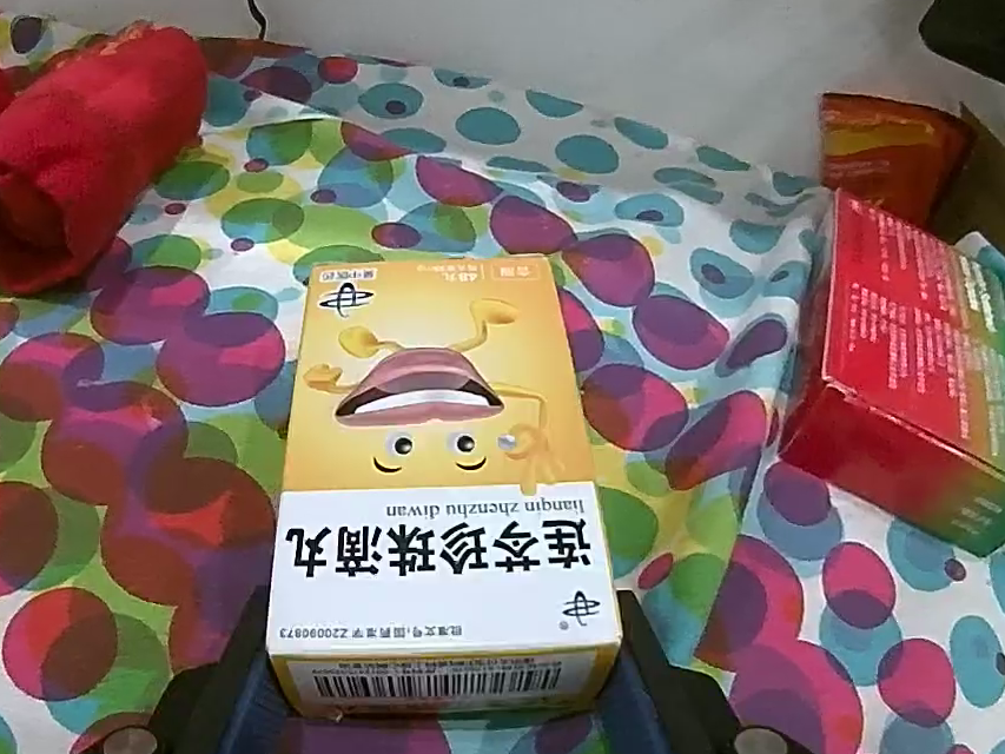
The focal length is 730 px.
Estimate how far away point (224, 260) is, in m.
0.191
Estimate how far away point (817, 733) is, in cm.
12.4
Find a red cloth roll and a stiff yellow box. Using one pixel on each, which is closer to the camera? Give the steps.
Red cloth roll: pixel (34, 193), depth ≈ 14.9 cm
Stiff yellow box: pixel (441, 544), depth ≈ 10.6 cm
Compare the depths: 10.6 < 14.9
Answer: stiff yellow box
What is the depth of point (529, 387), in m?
0.124
